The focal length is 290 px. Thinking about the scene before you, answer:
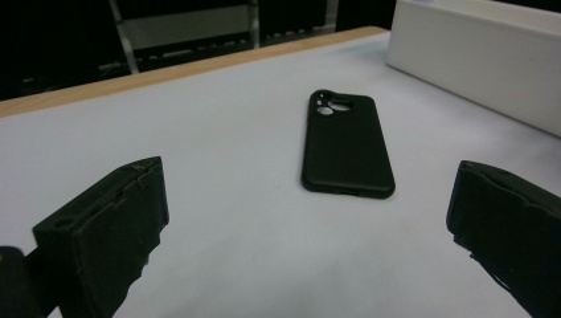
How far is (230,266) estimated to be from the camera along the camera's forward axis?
0.612 ft

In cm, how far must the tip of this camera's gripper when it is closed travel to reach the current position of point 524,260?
6.9

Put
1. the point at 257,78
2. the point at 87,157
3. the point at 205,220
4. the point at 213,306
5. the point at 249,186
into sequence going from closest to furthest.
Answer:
the point at 213,306, the point at 205,220, the point at 249,186, the point at 87,157, the point at 257,78

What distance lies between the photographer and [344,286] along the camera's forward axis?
0.584 ft

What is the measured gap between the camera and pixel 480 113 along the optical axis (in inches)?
13.61

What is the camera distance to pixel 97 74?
4.781 ft

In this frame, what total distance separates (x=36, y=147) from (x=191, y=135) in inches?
5.73

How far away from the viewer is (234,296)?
0.563ft

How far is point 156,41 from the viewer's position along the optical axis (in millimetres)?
1563

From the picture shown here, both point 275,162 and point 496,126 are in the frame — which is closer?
point 275,162

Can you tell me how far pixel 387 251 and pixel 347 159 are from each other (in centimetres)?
8.7

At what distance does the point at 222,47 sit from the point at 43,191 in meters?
2.146

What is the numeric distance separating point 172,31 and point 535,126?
167.3 cm

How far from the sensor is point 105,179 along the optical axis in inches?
2.88

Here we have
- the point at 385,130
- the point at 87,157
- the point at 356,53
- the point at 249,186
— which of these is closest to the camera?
the point at 249,186

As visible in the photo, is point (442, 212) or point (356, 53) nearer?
point (442, 212)

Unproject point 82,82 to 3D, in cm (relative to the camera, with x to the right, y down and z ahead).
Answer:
(-104.3, -40.4, 150.2)

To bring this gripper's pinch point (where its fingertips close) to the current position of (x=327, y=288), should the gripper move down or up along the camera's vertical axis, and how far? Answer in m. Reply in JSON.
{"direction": "down", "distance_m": 0.072}

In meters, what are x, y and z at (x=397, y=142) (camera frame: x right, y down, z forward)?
(0.120, -0.017, 0.294)

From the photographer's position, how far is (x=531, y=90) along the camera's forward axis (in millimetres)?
309

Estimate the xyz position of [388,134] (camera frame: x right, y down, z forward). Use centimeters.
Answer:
(11.4, -2.7, 30.5)

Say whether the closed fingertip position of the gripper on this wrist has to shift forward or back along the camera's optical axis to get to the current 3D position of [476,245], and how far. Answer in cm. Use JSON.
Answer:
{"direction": "back", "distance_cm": 3.3}

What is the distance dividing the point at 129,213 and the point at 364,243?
17.0 cm

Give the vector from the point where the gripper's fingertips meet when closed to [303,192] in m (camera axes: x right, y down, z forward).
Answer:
(0.009, 0.020, 0.125)

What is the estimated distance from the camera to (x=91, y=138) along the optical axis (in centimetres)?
28.8

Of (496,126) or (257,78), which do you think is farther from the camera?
(257,78)

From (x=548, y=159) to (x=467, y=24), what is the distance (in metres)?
0.172
